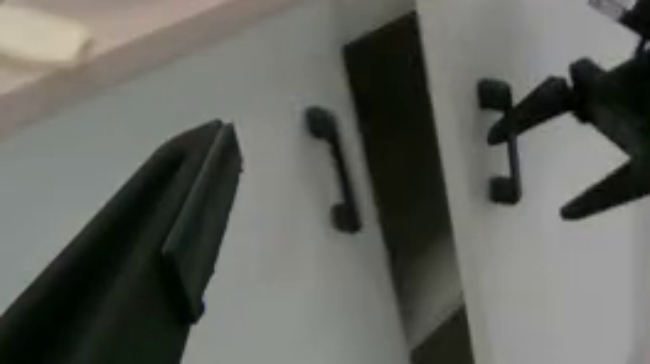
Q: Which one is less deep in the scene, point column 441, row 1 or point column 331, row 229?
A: point column 441, row 1
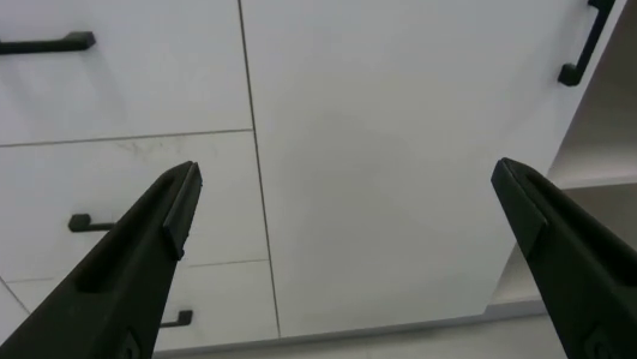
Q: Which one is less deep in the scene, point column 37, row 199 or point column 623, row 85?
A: point column 37, row 199
